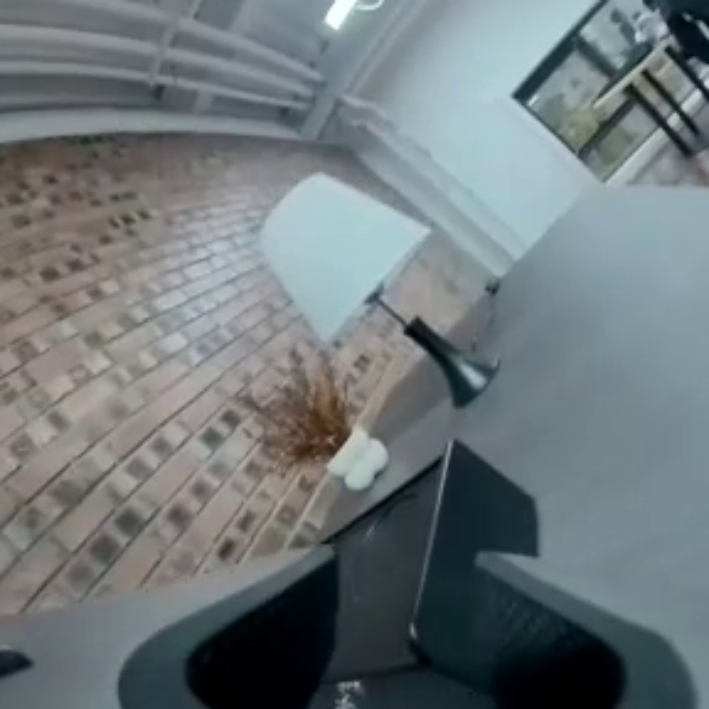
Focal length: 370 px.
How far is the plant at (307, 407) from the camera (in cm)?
64.2
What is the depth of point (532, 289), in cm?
62.3
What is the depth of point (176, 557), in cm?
59.0
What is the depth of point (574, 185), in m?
2.879
